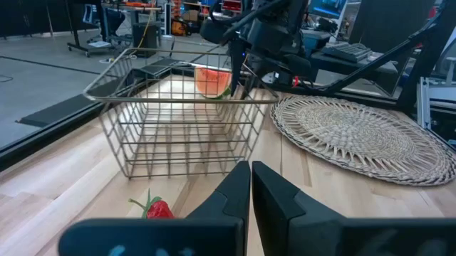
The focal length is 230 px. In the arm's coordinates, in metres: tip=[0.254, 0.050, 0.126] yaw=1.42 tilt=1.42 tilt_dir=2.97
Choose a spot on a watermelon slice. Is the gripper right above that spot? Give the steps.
Watermelon slice: pixel (212, 80)
Spot straight below the gripper: below the picture
Offset right in the picture: about -0.038 m
Offset up in the picture: about 0.387 m
Picture right, in the arm's axes = (cos(yaw), sin(yaw)) = (cos(1.42), sin(1.42)) = (0.150, 0.989)
Picture up, in the arm's axes = (-sin(yaw), cos(yaw)) = (-0.989, 0.150)
Move = offset right * picture right + offset up * picture up = -0.038 * (0.150, 0.989) + 0.387 * (-0.989, 0.150) = (-0.388, 0.020) m
Target = tip + move = (0.254, 0.050) + (-0.388, 0.020) = (-0.134, 0.070) m
Distance to move = sqrt((-0.388)^2 + 0.020^2) = 0.389 m
Lined up (within 0.02 m)? 0.389 >= 0.02, so no
